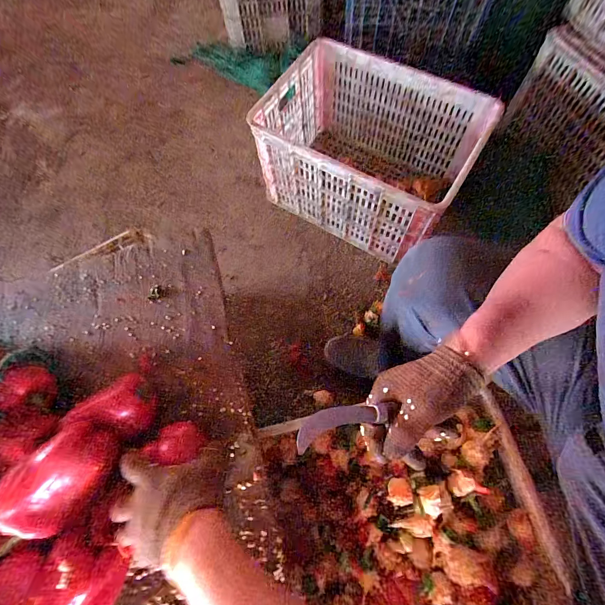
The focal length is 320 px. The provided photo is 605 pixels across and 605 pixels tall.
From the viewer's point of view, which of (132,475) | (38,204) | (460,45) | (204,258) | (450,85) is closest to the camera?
(132,475)

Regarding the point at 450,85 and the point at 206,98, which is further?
the point at 206,98

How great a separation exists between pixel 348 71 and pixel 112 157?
2.863 ft

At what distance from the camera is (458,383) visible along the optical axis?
0.309m

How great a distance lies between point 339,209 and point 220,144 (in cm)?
54.7

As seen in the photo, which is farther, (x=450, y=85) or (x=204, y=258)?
(x=450, y=85)

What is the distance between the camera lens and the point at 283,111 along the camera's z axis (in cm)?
92.7

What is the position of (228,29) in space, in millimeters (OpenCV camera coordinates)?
(-280, -1036, 1227)

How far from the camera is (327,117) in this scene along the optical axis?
112.3 cm

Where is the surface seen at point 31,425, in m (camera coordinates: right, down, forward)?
(-0.368, 0.167, 0.440)

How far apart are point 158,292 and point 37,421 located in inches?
9.48

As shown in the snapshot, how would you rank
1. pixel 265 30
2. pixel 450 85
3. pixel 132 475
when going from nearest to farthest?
1. pixel 132 475
2. pixel 450 85
3. pixel 265 30

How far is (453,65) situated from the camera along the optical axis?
1.006 metres

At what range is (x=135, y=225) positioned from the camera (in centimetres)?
106.5

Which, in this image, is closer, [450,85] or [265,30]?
[450,85]

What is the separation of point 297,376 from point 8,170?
1234 millimetres

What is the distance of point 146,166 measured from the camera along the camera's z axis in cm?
113.7

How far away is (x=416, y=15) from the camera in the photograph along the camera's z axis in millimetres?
924

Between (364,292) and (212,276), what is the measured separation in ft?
1.644

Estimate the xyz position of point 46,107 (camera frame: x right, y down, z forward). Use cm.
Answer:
(-98.8, -75.4, 124.9)

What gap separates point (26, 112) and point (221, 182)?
892mm

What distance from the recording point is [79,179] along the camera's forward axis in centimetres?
113.1

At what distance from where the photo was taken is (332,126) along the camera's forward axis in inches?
45.39
